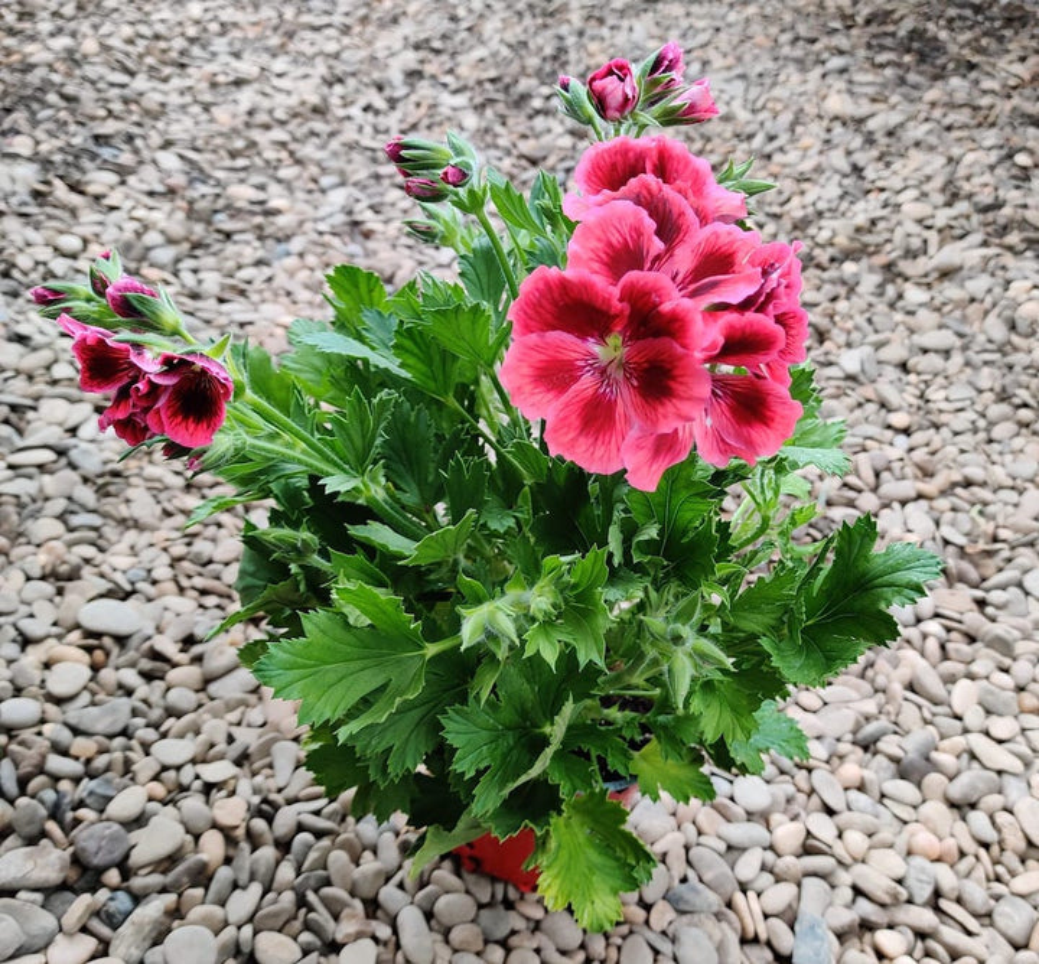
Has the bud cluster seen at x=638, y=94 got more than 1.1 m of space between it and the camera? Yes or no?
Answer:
No.
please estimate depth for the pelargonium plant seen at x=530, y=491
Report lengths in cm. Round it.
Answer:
About 50 cm.
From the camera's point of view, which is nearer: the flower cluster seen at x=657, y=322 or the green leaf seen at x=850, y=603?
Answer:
The flower cluster.
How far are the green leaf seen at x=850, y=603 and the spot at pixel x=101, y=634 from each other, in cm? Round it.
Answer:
About 40 cm.
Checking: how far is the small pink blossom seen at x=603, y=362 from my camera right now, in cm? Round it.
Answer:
About 40 cm.
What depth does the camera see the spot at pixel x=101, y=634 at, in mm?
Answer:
About 740 mm.
